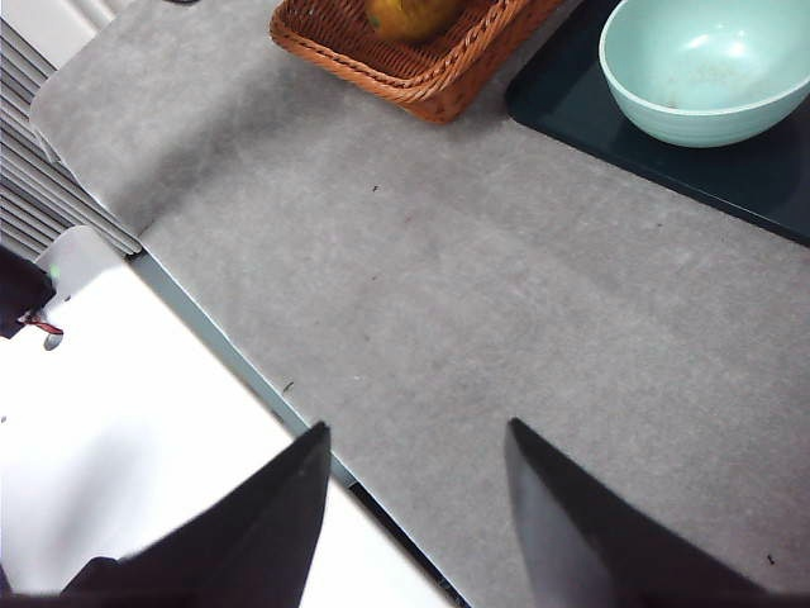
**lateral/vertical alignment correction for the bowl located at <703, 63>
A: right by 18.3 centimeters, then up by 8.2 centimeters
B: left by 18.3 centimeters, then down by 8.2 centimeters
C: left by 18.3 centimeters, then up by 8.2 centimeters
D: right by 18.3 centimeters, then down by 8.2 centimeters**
A

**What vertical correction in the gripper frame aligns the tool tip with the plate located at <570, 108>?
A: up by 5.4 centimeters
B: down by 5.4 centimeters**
A

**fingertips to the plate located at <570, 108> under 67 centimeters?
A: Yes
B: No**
A

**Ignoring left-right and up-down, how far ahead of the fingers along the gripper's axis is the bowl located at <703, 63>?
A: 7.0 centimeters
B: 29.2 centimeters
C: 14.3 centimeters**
B

